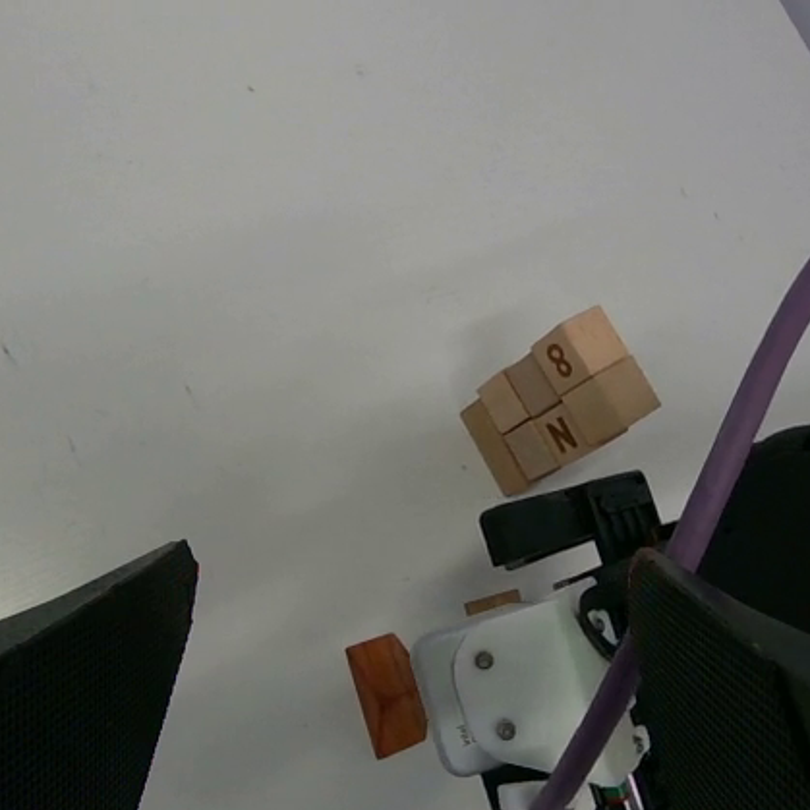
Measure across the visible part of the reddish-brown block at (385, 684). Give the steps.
Real span ≈ 5.7 cm
Endpoints: (373, 640), (403, 748)
Span in the image = sqrt((403 - 373)^2 + (748 - 640)^2) = 112 px
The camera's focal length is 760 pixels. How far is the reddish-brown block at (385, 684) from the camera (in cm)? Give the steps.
Depth = focal length * real span / span in the image = 760 * 5.7 / 112 = 38.7 cm
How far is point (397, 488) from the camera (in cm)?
43.5
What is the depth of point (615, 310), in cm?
54.6
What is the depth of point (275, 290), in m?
0.436
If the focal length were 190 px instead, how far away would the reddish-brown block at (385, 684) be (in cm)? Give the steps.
Depth = focal length * real span / span in the image = 190 * 5.7 / 112 = 9.7 cm
